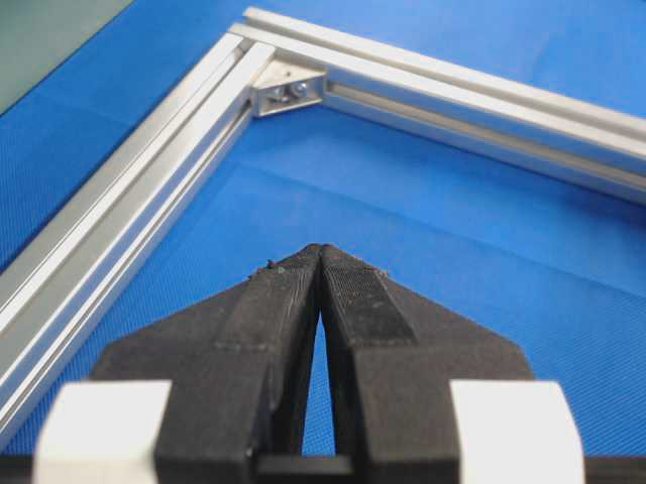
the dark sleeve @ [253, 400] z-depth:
Not found.
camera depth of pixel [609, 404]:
243 mm.
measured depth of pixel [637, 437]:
235 mm.
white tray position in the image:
Not found.
